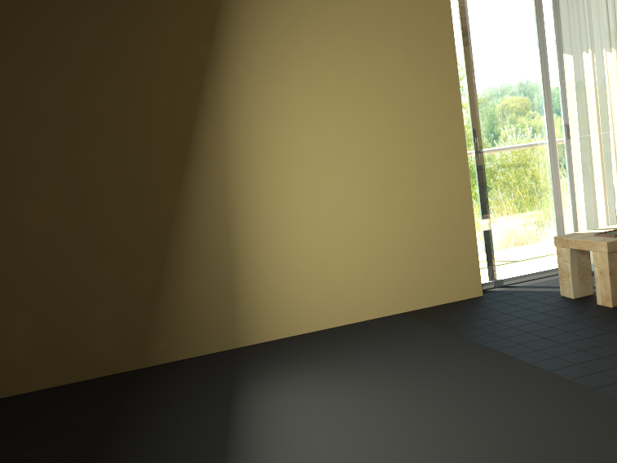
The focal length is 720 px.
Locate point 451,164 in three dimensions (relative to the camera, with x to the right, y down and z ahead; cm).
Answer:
(99, -46, 494)

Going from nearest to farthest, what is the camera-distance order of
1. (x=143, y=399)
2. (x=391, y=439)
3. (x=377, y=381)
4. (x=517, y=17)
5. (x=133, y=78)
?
1. (x=391, y=439)
2. (x=377, y=381)
3. (x=143, y=399)
4. (x=133, y=78)
5. (x=517, y=17)

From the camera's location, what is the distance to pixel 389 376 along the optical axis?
3.58 m

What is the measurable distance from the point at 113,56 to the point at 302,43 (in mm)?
1155

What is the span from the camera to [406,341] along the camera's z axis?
4180 millimetres

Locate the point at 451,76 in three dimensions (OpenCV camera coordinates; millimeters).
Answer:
(975, -1061, 4894)

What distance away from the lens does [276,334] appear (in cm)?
464

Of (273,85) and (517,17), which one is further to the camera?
(517,17)

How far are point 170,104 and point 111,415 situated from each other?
1833 mm

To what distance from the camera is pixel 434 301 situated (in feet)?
16.3

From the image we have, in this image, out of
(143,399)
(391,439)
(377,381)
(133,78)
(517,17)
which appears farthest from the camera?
(517,17)

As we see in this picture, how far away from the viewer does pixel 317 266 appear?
469 centimetres

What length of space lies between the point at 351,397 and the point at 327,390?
0.59ft

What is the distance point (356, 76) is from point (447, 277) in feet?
4.94

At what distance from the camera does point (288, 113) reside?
4.58m

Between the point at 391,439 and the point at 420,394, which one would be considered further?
the point at 420,394

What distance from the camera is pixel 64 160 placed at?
421 centimetres

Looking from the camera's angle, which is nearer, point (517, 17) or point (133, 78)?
point (133, 78)

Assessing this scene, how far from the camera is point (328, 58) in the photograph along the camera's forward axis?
4633 millimetres

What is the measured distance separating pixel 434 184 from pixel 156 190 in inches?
72.8

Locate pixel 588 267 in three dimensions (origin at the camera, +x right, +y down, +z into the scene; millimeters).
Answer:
(1824, 236, 4625)

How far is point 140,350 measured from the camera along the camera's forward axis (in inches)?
173

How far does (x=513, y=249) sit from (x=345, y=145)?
1582mm
